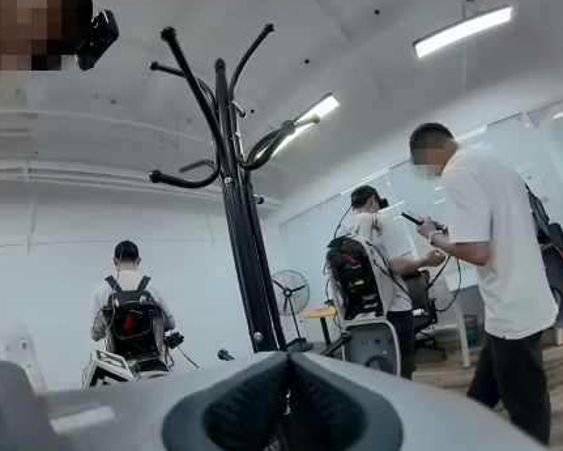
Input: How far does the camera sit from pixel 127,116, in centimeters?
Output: 224.7 centimeters, roughly.
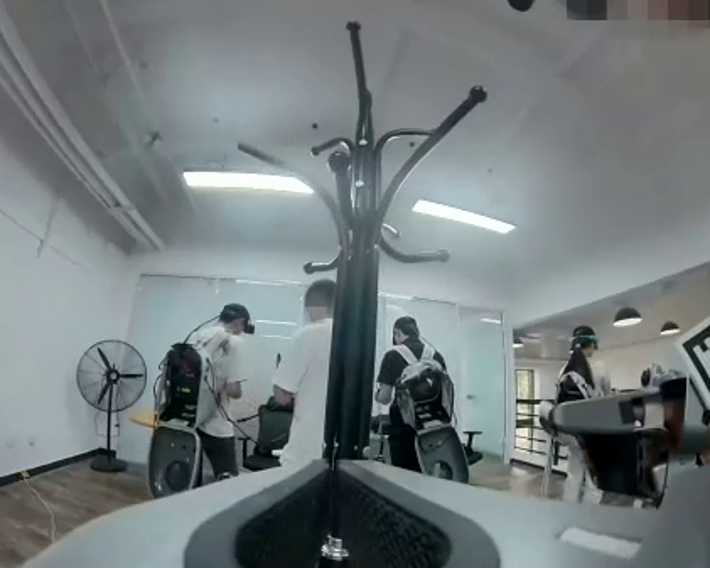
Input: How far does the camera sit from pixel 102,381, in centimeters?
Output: 183.5 centimeters, roughly.
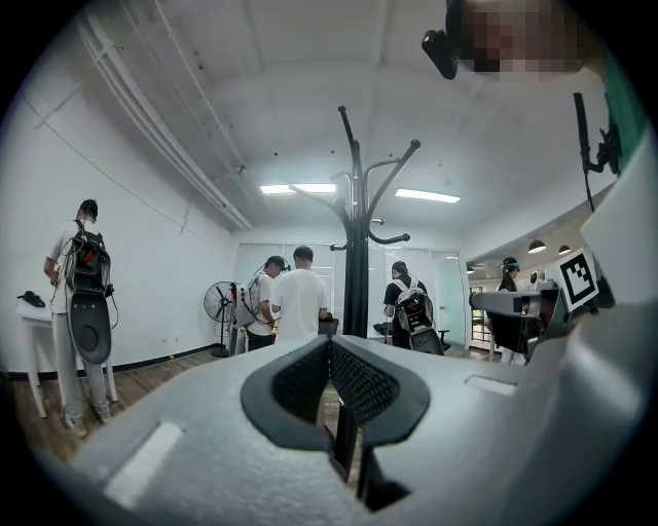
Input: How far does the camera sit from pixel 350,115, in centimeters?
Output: 185.7 centimeters, roughly.
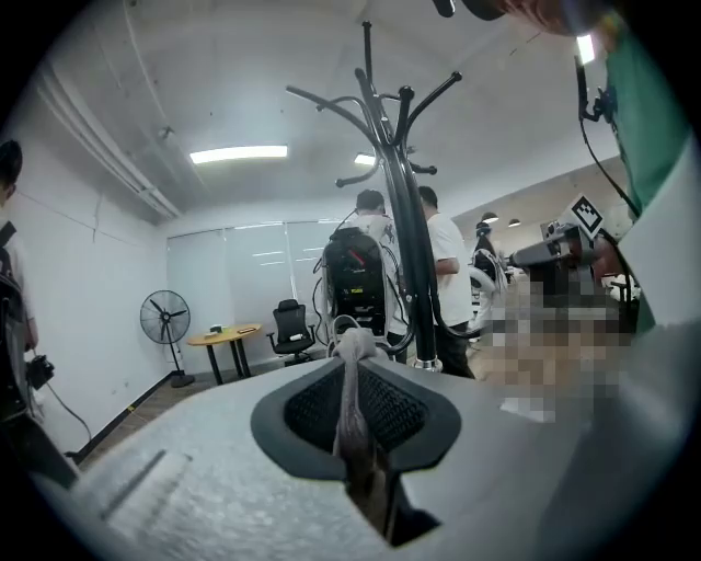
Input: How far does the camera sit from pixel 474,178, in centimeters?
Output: 265.2 centimeters, roughly.
